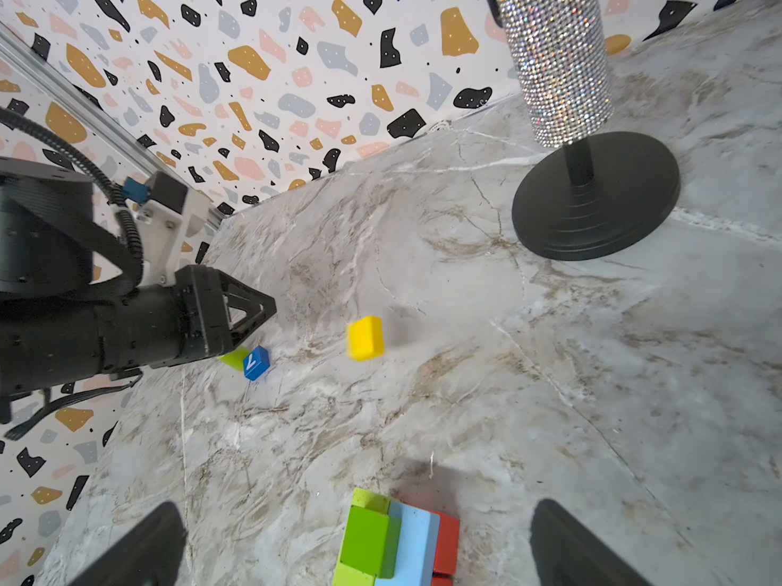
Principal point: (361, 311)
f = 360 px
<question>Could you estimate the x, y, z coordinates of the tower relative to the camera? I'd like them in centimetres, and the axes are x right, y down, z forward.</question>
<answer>[2.2, 13.3, 20.6]</answer>
